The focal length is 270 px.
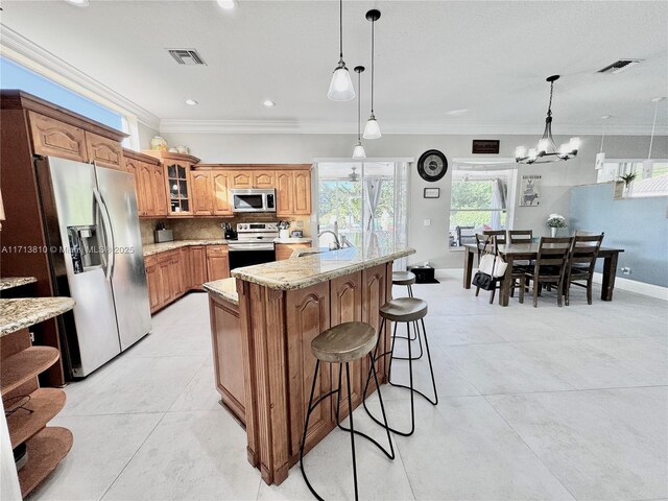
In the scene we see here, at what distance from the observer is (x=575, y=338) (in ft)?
9.21

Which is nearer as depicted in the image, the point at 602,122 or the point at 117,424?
the point at 117,424

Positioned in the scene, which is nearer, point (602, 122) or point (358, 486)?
point (358, 486)

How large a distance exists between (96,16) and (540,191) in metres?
6.71

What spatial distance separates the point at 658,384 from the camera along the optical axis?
206 cm

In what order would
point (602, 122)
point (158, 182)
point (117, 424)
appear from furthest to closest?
point (602, 122), point (158, 182), point (117, 424)

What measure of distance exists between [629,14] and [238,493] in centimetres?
427

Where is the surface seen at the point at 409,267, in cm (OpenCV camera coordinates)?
(146, 33, 520)

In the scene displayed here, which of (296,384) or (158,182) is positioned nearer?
(296,384)

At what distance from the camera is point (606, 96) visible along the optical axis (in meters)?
3.79

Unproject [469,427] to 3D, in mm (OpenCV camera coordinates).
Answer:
(844, 1104, 1686)

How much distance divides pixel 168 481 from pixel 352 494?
3.05 ft

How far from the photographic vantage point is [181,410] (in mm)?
1858

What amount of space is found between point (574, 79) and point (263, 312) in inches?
177

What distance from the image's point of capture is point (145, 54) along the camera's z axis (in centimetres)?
266

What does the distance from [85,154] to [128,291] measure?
1.28m

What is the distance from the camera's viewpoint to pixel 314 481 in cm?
135

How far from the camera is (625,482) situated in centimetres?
133

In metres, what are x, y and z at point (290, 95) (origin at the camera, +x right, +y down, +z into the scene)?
(-0.59, -2.09, 3.65)

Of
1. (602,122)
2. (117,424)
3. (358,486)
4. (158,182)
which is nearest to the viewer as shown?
(358,486)

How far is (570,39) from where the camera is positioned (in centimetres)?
247

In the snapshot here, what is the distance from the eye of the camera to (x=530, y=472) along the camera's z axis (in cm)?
139

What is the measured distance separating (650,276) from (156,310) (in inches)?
281
